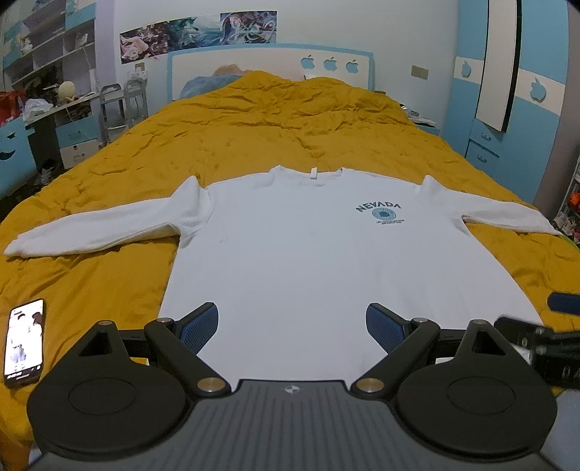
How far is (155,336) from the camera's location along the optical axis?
3.22 inches

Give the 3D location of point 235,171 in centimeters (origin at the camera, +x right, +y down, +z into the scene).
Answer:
(-13.7, -17.4, 65.6)

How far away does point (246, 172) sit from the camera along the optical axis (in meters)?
0.654

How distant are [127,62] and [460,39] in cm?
279.5

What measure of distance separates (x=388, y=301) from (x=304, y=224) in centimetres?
21.4

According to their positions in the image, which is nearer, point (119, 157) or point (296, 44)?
point (119, 157)

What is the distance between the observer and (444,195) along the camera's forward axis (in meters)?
0.572

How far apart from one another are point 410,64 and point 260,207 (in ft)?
7.063

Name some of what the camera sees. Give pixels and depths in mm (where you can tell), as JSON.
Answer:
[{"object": "blue wardrobe", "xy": [508, 91]}, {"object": "white long-sleeved sweatshirt", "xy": [312, 254], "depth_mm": 391}, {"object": "yellow bedspread", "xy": [290, 127]}, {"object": "phone", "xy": [24, 342]}, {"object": "headboard", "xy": [272, 69]}]

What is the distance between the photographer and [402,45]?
164.8cm

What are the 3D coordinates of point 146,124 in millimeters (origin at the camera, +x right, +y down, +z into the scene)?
(-614, -497, 961)

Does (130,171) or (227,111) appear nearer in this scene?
(130,171)

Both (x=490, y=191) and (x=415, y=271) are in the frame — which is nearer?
(x=415, y=271)

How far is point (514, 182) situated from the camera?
4.381ft

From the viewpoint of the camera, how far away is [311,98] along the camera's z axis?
139.8 centimetres

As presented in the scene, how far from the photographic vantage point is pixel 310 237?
0.429 meters

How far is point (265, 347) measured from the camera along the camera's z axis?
243mm

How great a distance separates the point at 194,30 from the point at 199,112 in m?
1.044
